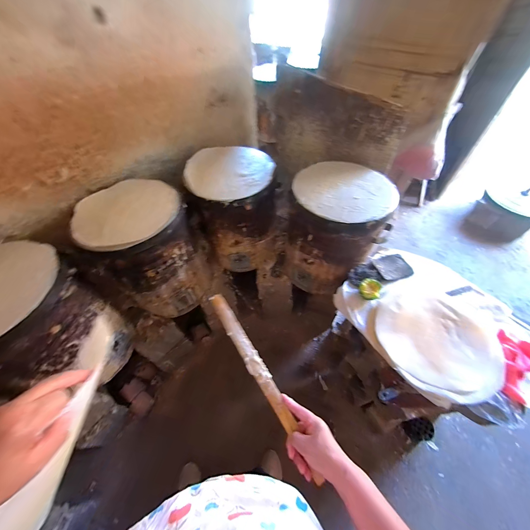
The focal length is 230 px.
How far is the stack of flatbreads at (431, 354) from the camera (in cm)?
80.4
